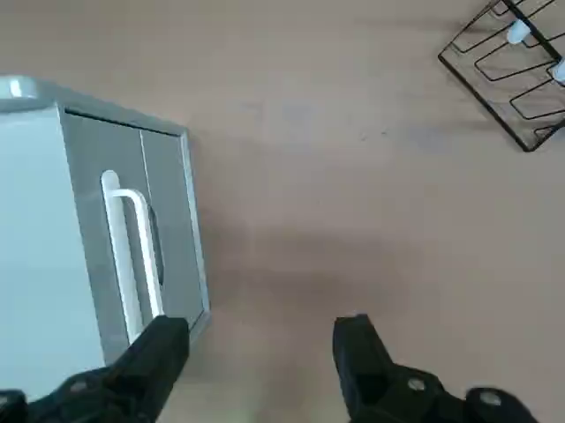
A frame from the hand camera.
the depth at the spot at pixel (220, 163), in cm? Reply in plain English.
In camera coordinates, the spot at pixel (220, 163) has a depth of 60.0 cm.
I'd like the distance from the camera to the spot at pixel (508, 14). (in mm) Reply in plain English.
The spot at pixel (508, 14) has a depth from the camera of 545 mm.
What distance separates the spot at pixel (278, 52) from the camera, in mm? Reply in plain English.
The camera is separated from the spot at pixel (278, 52) by 570 mm.
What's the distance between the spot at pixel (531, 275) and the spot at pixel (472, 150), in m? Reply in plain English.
In the real scene, the spot at pixel (531, 275) and the spot at pixel (472, 150) are separated by 0.252 m, point to point.
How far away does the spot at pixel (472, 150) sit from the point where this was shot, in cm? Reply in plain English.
The spot at pixel (472, 150) appears at a camera distance of 58.0 cm.
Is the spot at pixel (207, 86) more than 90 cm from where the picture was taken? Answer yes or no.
No
